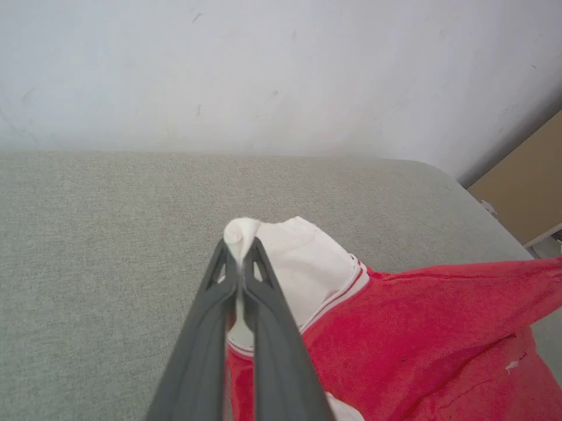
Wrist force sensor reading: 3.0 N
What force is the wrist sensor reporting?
3.0 N

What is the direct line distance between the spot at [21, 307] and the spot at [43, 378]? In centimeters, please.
5.1

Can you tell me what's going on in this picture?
A dark gripper reaches over a red and white piece of fabric lying on a grey surface, with a pale wall behind it.

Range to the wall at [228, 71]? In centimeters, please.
42.7

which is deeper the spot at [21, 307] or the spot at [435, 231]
spot at [435, 231]

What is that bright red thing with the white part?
A piece of fabric, possibly a garment

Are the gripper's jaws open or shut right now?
Closed, or nearly so

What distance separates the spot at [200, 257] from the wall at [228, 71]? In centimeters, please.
30.9

